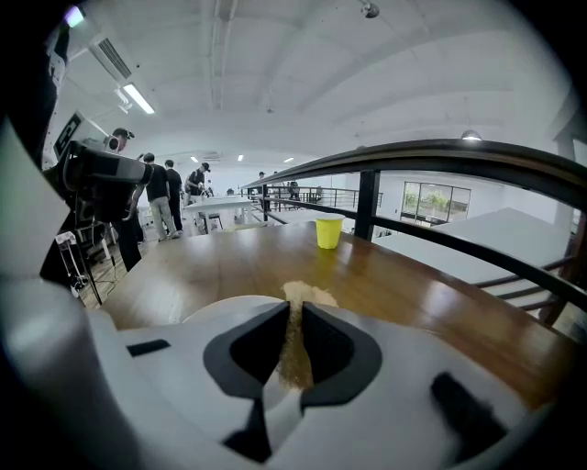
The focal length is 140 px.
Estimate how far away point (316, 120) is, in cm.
352.6
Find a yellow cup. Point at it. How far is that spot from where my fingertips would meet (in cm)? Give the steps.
Where the fingertips would meet: at (286, 300), depth ≈ 10.7 cm
Yellow cup: at (328, 224), depth ≈ 30.6 cm
Ahead = object depth - fingertip depth = 30.6 - 10.7 = 19.9 cm
Right of the fingertips ≈ 8.3 cm
Down from the fingertips ≈ -7.7 cm
Total distance = √(ahead² + right² + down²) = √(19.9² + 8.3² + (-7.7)²) = 22.9 cm
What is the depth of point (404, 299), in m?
0.157
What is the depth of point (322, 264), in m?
0.262
